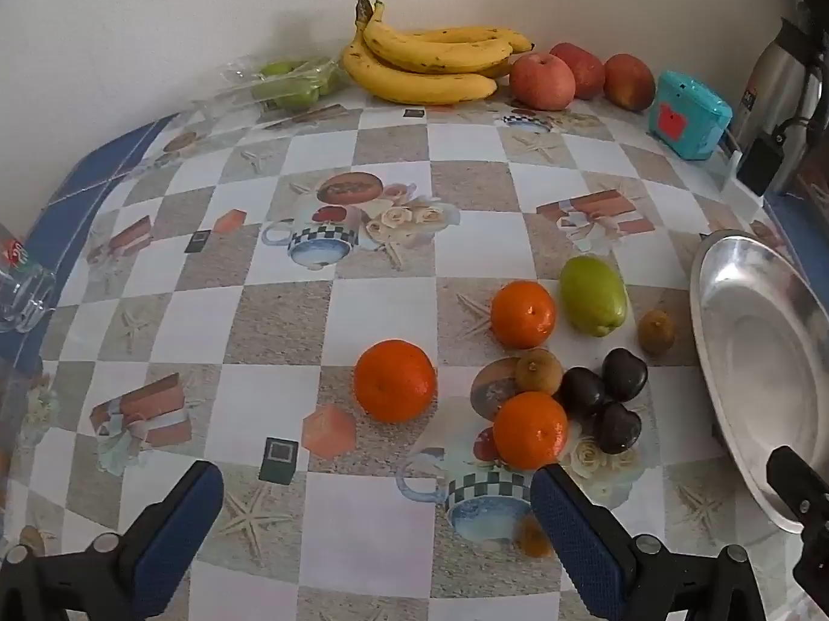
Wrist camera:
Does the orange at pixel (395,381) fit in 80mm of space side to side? yes
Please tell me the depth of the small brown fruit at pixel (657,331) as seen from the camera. 173mm
